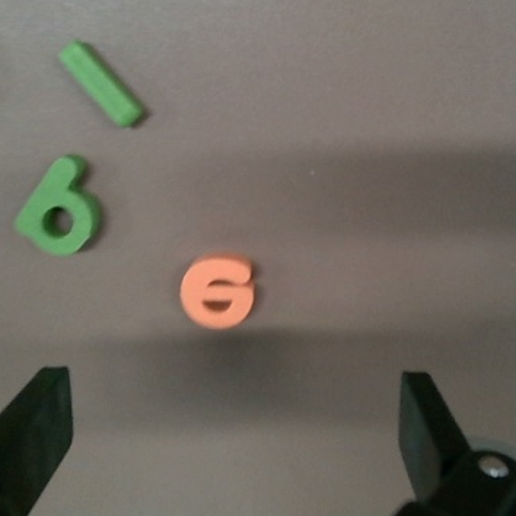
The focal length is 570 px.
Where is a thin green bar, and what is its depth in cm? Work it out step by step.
Pixel: (85, 64)
Edge pixels: (67, 45), (135, 122)
Apparent size = √((135 − 67)² + (122 − 45)²) = 103 px
Real size ≈ 3.3 cm
Distance from the camera = focal length × real size ÷ apparent size = 570 × 3.3 ÷ 103 = 18.3 cm
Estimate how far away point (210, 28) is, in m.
0.185
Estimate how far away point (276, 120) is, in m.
0.190
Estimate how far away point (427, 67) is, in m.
0.184
